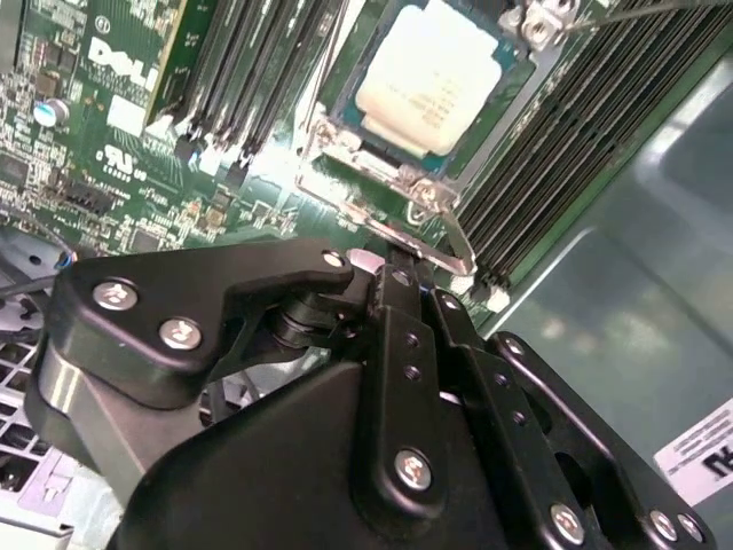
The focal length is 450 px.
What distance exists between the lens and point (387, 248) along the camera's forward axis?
14.9cm

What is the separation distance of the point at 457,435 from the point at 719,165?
145 mm

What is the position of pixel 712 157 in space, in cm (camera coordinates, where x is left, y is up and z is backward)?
(-12.4, 4.1, -16.0)

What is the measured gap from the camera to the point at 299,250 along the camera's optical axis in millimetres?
113

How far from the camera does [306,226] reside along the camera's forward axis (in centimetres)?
20.4

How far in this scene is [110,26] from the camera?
16.1 centimetres

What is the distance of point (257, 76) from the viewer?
168mm

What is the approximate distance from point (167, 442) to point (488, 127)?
161mm

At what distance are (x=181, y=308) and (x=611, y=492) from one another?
0.088 meters

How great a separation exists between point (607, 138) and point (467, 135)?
5.7 cm

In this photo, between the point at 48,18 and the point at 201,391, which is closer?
the point at 201,391

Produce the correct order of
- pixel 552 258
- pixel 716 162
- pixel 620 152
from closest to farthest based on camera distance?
pixel 716 162 < pixel 620 152 < pixel 552 258

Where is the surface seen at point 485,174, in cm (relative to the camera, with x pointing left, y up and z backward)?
(-5.1, 4.1, -19.1)

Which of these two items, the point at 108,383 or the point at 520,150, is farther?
the point at 520,150

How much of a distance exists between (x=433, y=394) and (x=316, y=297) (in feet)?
0.136

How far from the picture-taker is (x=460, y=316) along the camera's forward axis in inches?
4.99

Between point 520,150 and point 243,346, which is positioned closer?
point 243,346

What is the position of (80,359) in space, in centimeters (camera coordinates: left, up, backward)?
(4.2, -1.3, -6.6)

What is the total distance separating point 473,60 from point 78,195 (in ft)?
0.545

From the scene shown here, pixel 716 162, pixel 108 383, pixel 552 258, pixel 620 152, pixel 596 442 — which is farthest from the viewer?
pixel 552 258

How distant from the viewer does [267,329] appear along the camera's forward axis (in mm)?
109

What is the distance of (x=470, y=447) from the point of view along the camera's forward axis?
3.25 inches

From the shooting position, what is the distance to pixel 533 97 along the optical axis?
0.573 feet
